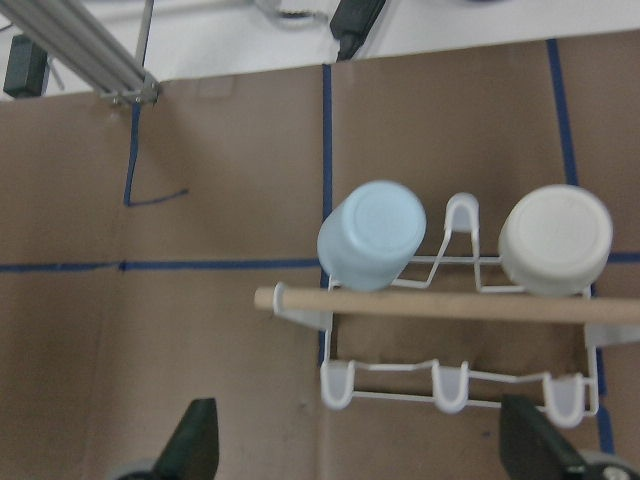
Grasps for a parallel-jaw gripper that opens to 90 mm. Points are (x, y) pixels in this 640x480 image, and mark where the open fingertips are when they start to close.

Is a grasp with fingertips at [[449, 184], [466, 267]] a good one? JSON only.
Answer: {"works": true}

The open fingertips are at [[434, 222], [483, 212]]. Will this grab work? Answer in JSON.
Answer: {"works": true}

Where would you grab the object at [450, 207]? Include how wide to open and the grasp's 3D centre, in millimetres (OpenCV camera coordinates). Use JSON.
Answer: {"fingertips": [[432, 234], [489, 240]], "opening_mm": 50, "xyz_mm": [127, -2, 426]}

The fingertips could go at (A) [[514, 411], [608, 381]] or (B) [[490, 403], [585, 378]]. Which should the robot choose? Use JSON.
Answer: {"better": "A", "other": "blocked"}

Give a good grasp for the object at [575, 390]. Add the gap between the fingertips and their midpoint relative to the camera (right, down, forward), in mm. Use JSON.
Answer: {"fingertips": [[515, 406], [608, 388]], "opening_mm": 69, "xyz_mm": [182, 120, 353]}

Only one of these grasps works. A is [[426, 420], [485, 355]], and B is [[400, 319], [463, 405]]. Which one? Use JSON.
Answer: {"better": "A", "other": "blocked"}

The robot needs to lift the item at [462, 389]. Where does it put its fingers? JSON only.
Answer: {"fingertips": [[415, 382], [483, 385]]}

